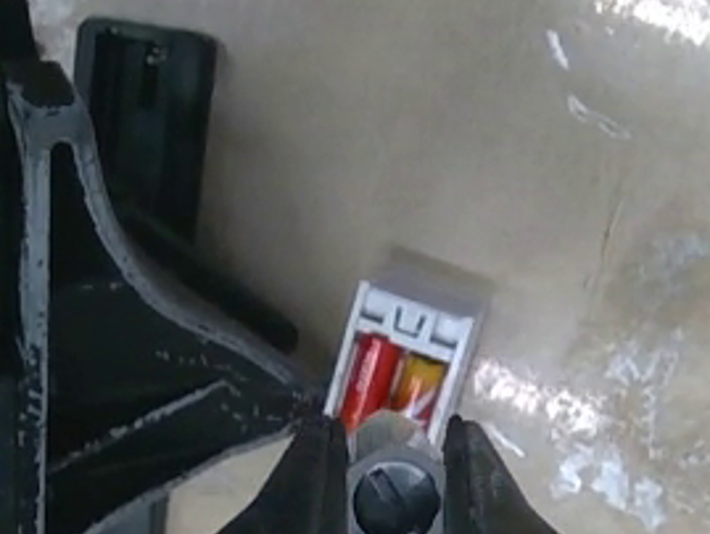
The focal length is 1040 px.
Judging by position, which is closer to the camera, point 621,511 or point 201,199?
point 621,511

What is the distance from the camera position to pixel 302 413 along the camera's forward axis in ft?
0.815

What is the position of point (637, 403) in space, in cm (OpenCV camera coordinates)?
(7.1, 3.4, 25.5)

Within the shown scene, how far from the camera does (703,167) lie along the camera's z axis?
0.243 metres

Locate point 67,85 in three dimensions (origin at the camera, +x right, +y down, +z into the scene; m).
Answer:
(-0.046, -0.029, 0.171)

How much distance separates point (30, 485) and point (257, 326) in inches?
3.14

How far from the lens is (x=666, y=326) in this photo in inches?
9.86

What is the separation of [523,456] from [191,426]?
89mm

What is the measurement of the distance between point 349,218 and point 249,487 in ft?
0.270

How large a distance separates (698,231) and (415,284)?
0.232ft

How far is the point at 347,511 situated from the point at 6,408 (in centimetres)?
9.5

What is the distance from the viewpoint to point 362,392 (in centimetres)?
25.1

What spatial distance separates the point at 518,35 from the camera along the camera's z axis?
25.2cm

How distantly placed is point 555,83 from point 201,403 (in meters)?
0.113

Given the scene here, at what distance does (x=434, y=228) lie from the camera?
265 millimetres

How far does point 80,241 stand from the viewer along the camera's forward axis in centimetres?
18.1

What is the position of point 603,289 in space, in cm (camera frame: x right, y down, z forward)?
(6.1, 0.6, 25.4)

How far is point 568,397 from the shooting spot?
26.0 centimetres

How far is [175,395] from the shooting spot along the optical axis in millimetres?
222
